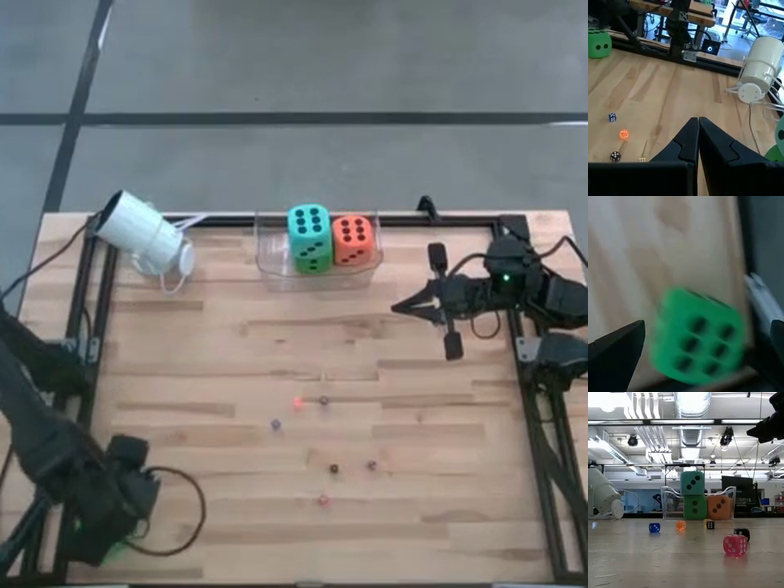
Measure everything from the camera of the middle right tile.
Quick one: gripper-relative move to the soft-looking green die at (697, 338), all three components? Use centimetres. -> 0.7 to the left, 3.4 down, 3.7 forward
